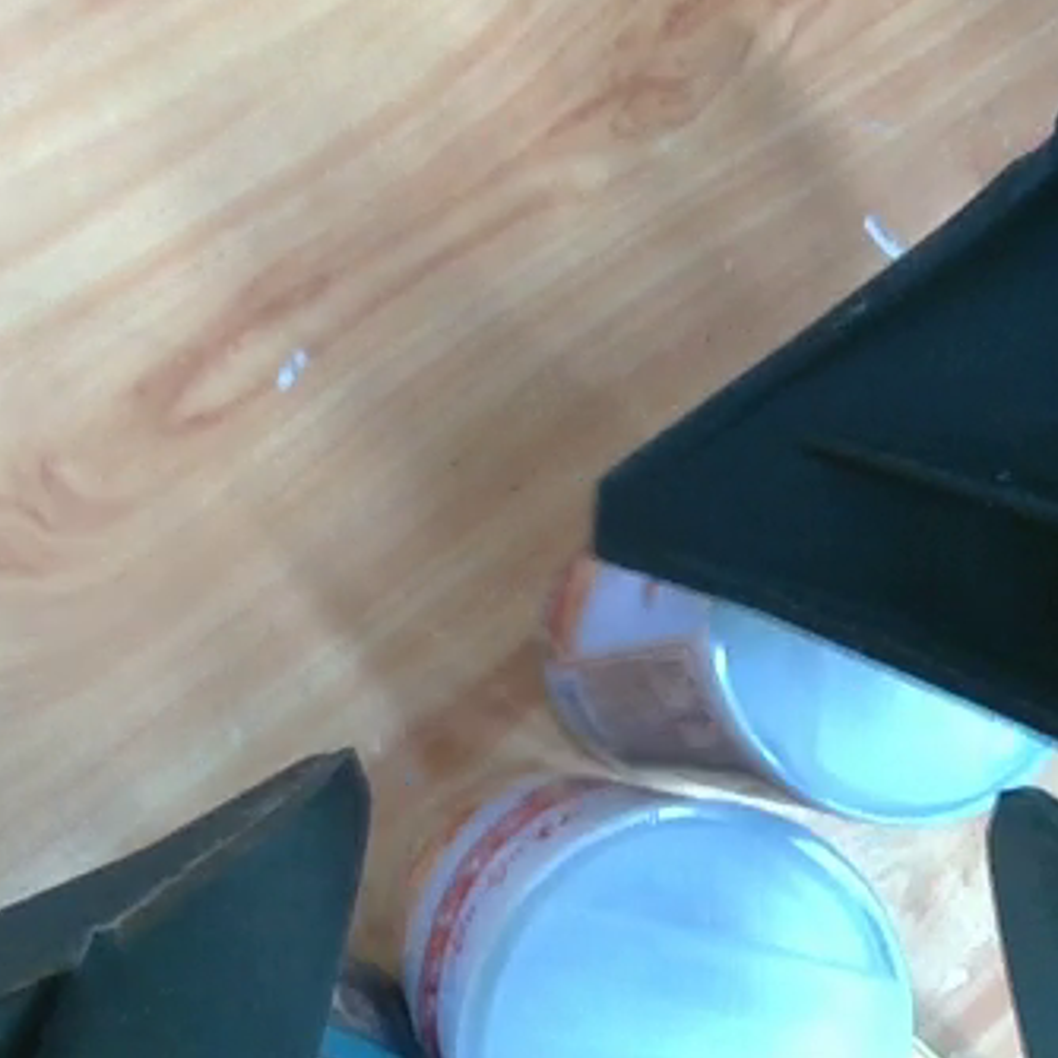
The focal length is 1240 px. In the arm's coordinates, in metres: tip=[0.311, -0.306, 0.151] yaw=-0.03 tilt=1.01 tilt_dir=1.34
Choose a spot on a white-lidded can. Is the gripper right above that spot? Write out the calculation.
White-lidded can: pixel (663, 989)
Where the gripper would land: (624, 794)
Offset right in the picture ≈ 0.006 m
Offset up in the picture ≈ -0.026 m
Picture right, in the arm's axes = (cos(yaw), sin(yaw)) = (cos(-0.03), sin(-0.03)) = (1.000, -0.030)
Picture up, in the arm's axes = (-sin(yaw), cos(yaw)) = (0.030, 1.000)
Move = offset right × picture right + offset up × picture up = 0.006 × (1.000, -0.030) + (-0.026) × (0.030, 1.000) = (0.005, -0.026) m
Target = tip + move = (0.311, -0.306) + (0.005, -0.026) = (0.316, -0.332) m
Length of the move = √(0.005² + (-0.026)²) = 0.026 m
Lined up (within 0.02 m)? 0.026 ≥ 0.02, so no
